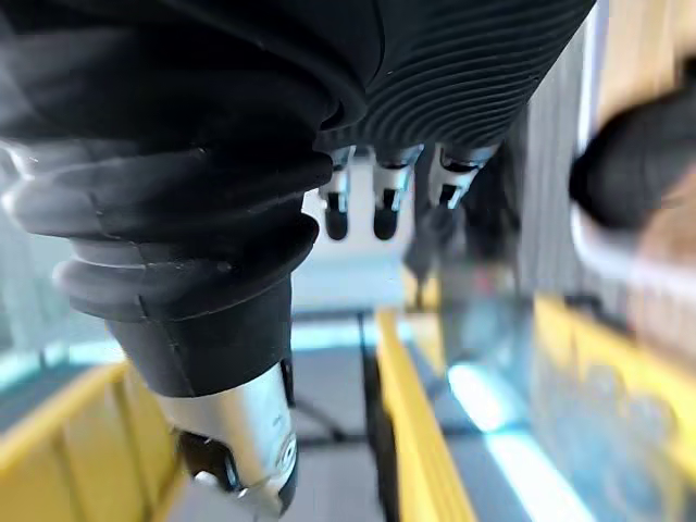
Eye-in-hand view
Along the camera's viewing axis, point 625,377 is 25 inches out.
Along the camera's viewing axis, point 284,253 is 3 inches out.
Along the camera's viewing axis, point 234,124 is 2 inches out.
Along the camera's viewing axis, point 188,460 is 3 inches out.
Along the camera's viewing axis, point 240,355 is 3 inches out.
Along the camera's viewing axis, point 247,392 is 3 inches out.
